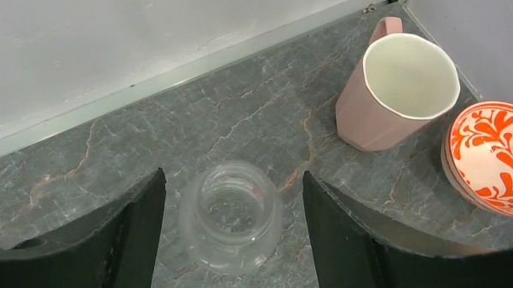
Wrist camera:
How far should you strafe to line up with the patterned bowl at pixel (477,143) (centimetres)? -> Right: 26.1 centimeters
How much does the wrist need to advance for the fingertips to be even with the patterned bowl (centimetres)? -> 14.0 centimeters
